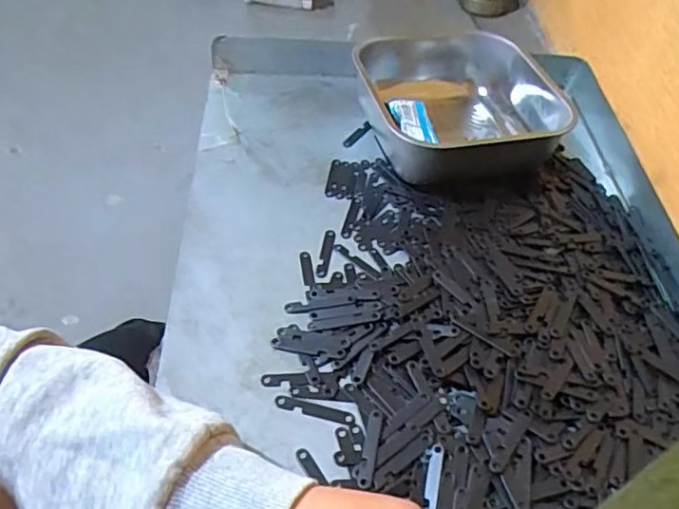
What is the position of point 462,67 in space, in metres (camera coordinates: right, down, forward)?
(0.126, -0.193, 0.620)

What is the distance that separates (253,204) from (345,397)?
0.648 ft

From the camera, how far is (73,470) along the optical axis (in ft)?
0.933

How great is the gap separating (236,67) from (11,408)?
44.4 cm

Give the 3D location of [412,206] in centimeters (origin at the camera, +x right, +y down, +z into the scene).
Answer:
(6.4, -4.2, 52.3)

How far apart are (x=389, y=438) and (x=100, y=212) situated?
153.7cm

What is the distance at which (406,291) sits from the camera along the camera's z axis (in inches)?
17.56

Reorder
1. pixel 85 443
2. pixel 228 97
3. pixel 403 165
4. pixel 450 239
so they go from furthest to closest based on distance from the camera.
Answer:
pixel 228 97 > pixel 403 165 > pixel 450 239 > pixel 85 443

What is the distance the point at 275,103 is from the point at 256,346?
0.293 m

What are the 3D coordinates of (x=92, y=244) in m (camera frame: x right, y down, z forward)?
(-0.718, -0.029, 1.721)

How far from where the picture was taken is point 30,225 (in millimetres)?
1701

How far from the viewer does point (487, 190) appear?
530mm

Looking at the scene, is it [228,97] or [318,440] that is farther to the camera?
[228,97]

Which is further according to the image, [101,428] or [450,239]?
[450,239]

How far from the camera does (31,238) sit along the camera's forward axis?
169.5 centimetres

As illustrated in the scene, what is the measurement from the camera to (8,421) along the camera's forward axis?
293 mm

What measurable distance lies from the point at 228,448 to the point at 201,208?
0.808 feet

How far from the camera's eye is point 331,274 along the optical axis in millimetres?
461

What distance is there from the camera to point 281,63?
2.060 feet

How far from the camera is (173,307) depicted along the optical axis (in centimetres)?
42.6

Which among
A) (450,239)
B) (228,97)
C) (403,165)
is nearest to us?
(450,239)

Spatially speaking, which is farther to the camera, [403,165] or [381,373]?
[403,165]

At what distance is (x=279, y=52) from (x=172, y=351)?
353mm
